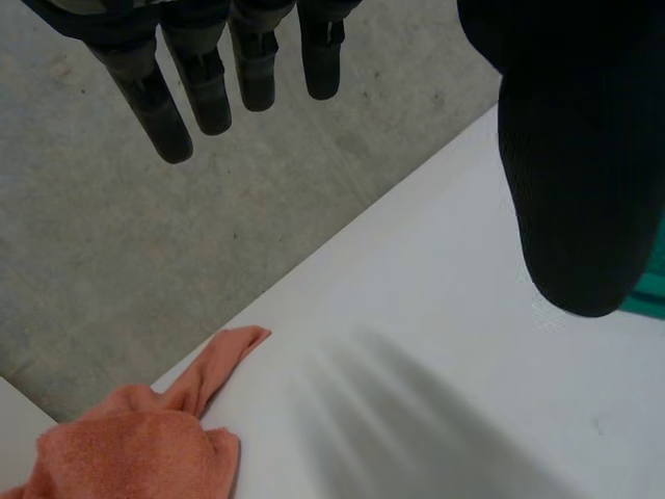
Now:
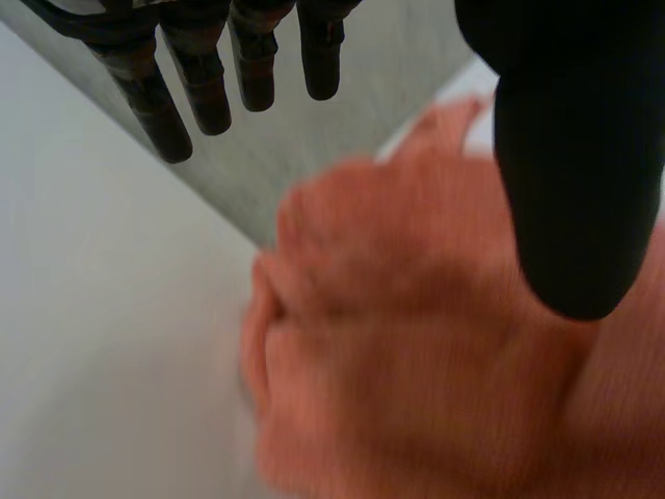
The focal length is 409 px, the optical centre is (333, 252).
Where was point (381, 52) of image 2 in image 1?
[208, 249]
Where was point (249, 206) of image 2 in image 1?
[69, 378]
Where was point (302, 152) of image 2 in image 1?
[129, 329]
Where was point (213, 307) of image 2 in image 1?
out of view
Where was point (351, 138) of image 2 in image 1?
[178, 318]
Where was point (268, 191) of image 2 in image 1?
[90, 364]
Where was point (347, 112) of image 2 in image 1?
[175, 296]
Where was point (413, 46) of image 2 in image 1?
[237, 245]
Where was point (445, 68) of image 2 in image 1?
[266, 263]
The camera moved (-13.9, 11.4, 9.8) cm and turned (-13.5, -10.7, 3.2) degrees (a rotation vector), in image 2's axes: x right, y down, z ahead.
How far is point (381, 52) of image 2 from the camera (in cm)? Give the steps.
Match in image 1: (208, 249)
Lens distortion: small
Without the rotation = (208, 249) rotated by (13.5, 10.7, -3.2) degrees = (283, 157)
Parallax in y = 157 − 52 = 105 px
Pixels from centre = 157 − 252 = -95 px
Depth = (focal length × move down − pixels from centre × move ahead) ÷ parallax = (409 × 11.4 − (-95) × 9.8) ÷ 105 = (4662.6 − (-931)) ÷ 105 = 5593.6 ÷ 105 = 53.3 cm
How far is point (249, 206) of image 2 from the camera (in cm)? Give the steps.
Match in image 1: (69, 378)
Lens distortion: small
Without the rotation = (69, 378) rotated by (13.5, 10.7, -3.2) degrees = (179, 282)
Parallax in y = 282 − 206 = 76 px
Pixels from centre = 282 − 252 = 30 px
Depth = (focal length × move down − pixels from centre × move ahead) ÷ parallax = (409 × 11.4 − 30 × 9.8) ÷ 76 = (4662.6 − 294) ÷ 76 = 4368.6 ÷ 76 = 57.5 cm
